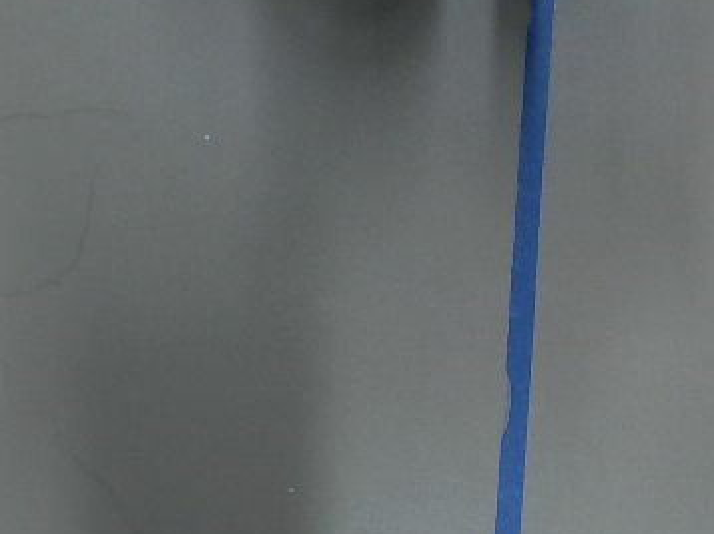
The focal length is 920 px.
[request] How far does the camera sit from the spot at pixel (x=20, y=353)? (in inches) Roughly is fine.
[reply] approximately 15 in
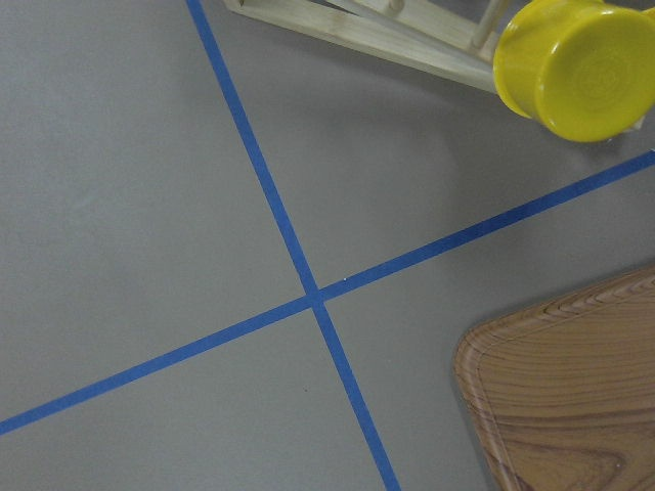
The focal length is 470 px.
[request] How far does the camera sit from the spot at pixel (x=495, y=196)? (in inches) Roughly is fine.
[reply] approximately 13 in
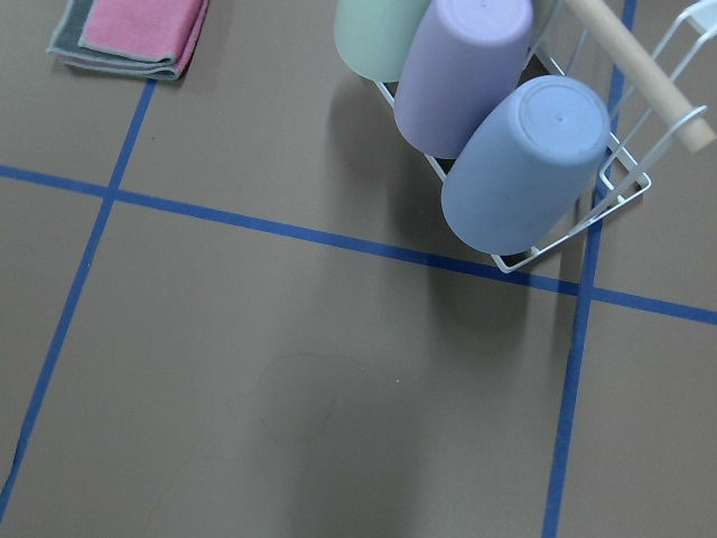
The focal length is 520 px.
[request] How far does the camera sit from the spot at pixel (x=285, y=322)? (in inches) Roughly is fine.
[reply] approximately 16 in
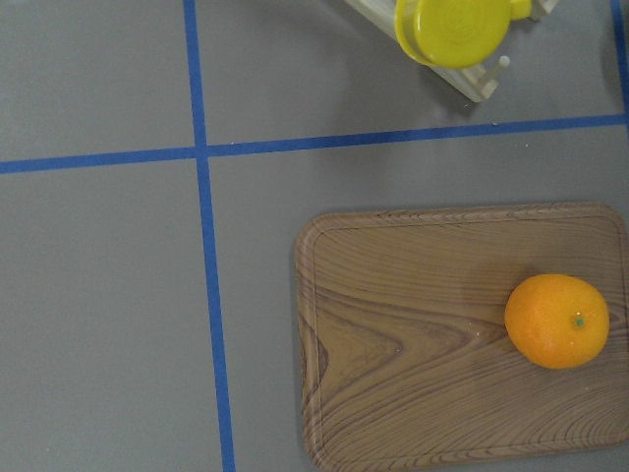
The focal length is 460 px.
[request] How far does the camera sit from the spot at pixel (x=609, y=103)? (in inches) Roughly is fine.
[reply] approximately 17 in
